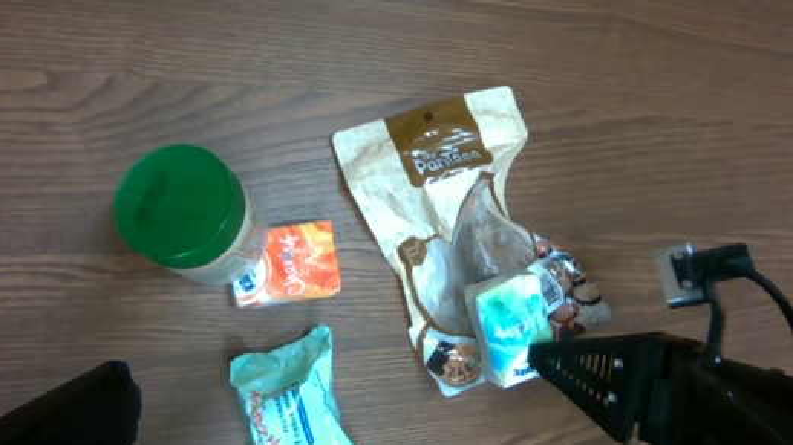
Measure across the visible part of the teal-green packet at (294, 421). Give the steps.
Physical span ≈ 5.9 cm
Edge pixels: (250, 435), (337, 409)
Apparent span = √((337 - 250)² + (435 - 409)²) = 91 px
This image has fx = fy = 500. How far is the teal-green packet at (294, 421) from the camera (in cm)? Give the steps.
Depth = focal length · physical span / apparent span = 500 · 5.9 / 91 = 32.4 cm
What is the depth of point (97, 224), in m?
0.332
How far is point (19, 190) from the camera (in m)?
0.319
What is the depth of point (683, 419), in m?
0.087
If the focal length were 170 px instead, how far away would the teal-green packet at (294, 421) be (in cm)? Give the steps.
Depth = focal length · physical span / apparent span = 170 · 5.9 / 91 = 11.0 cm
